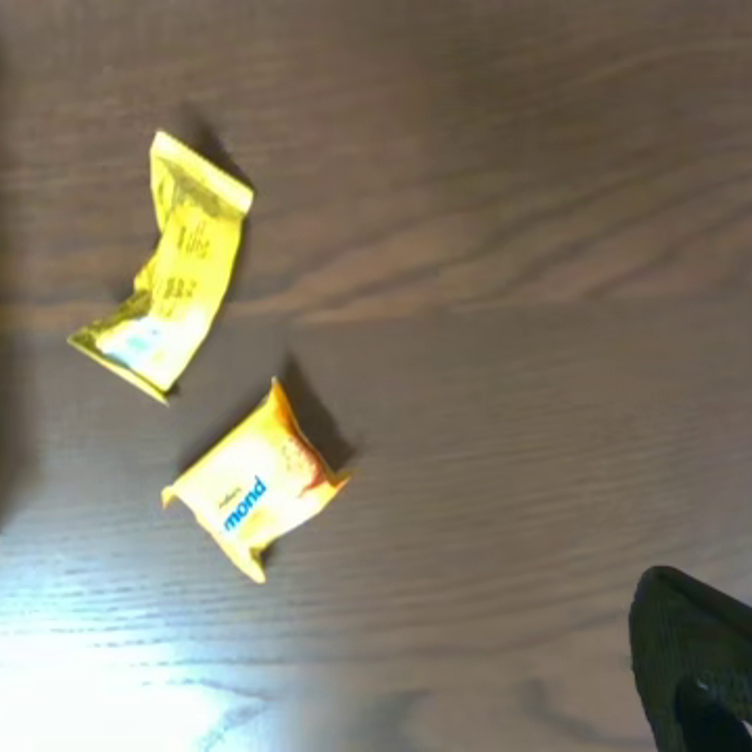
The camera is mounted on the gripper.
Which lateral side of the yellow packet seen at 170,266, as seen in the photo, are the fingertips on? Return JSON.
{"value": "right"}
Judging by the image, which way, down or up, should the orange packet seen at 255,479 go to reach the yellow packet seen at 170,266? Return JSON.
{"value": "up"}
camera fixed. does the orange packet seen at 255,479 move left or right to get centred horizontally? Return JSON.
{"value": "right"}
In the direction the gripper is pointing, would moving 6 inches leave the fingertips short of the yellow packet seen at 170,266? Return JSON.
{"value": true}
